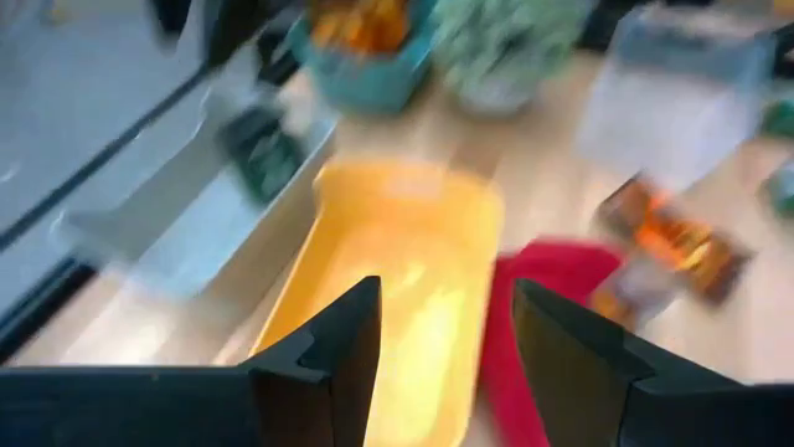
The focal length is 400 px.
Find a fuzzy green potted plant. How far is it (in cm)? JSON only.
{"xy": [503, 39], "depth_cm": 38.3}
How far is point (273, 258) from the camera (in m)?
0.325
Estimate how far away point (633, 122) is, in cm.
46.1
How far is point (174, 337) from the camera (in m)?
0.322
